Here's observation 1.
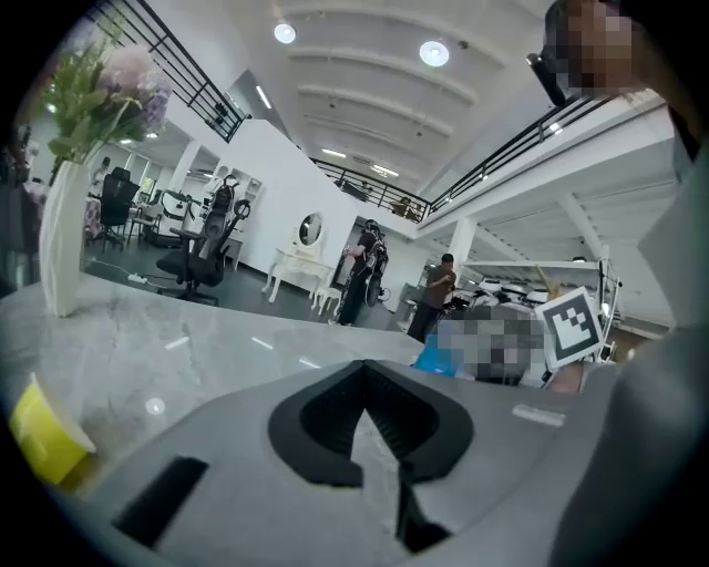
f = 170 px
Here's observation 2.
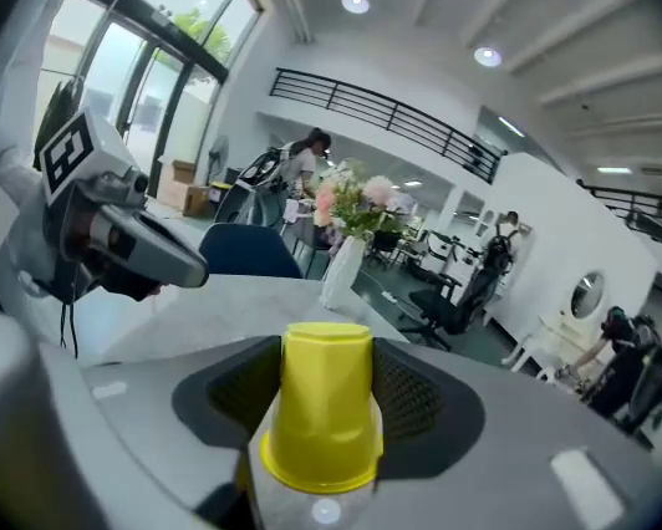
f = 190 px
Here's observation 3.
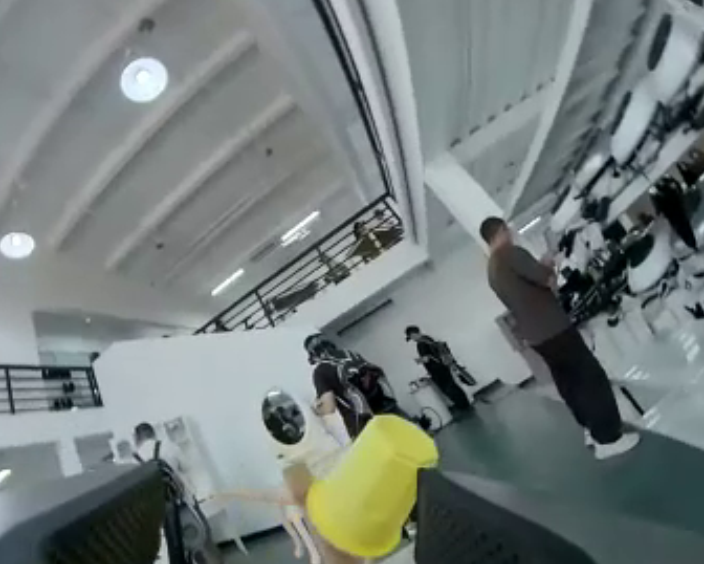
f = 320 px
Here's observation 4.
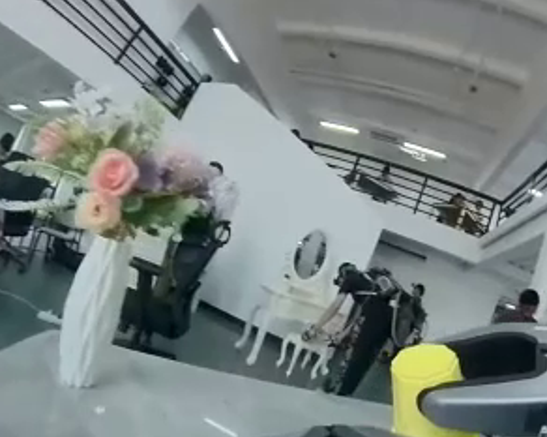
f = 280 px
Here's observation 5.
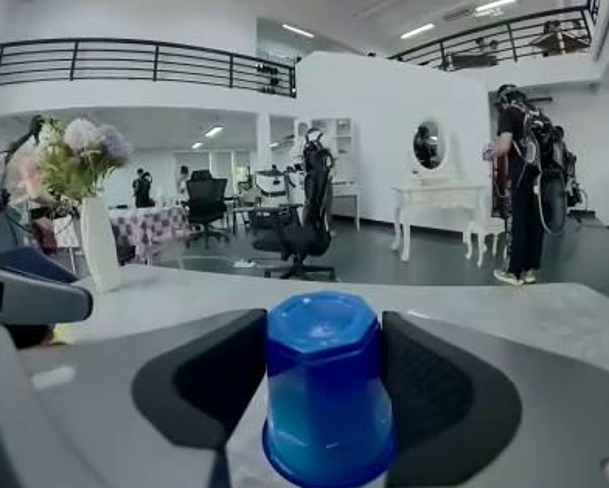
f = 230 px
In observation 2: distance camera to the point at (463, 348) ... 184 cm
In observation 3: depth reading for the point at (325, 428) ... 303 cm
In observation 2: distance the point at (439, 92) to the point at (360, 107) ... 214 cm
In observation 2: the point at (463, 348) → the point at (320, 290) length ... 218 cm
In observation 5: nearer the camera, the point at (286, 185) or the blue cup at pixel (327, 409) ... The blue cup at pixel (327, 409)
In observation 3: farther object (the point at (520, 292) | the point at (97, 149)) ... The point at (97, 149)
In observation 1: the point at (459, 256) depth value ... 241 cm
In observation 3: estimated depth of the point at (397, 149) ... 272 cm
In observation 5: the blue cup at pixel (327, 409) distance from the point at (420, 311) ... 34 cm
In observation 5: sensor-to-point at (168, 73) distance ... 337 cm
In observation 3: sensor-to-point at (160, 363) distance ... 386 cm
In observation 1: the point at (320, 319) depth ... 235 cm
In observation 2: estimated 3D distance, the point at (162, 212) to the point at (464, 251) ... 513 cm
